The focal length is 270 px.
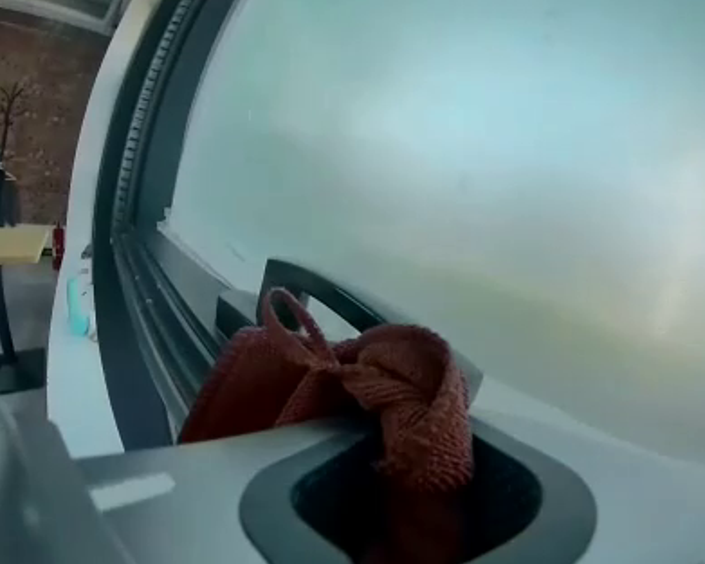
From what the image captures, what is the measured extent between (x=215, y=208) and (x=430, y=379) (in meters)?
0.290

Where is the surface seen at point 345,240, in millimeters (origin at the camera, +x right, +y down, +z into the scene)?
(-4, -24, 158)

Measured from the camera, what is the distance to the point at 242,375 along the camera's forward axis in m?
0.106

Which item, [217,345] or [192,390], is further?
[217,345]

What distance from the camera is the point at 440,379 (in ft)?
0.236

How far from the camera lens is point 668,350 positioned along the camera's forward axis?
2.28 inches

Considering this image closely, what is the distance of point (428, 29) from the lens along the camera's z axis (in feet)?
0.388

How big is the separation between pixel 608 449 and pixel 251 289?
0.827 feet

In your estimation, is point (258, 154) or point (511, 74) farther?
point (258, 154)

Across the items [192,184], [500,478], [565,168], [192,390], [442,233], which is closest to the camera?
[500,478]

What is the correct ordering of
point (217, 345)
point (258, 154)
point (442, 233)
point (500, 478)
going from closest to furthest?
point (500, 478) → point (442, 233) → point (217, 345) → point (258, 154)

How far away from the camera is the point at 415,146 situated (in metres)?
0.126

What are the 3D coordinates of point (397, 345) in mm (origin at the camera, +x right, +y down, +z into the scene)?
(13, 20, 82)

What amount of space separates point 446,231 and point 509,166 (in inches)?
1.60

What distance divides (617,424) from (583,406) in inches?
0.70

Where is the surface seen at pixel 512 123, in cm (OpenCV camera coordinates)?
(6.7, -7.1, 9.4)

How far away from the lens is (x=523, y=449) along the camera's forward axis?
57mm

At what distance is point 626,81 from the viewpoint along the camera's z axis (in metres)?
0.059

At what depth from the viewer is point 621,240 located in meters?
0.069

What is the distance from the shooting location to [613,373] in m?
0.073

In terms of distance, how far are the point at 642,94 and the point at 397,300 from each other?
0.149m

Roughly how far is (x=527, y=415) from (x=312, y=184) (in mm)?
179

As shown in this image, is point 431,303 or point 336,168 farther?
point 336,168
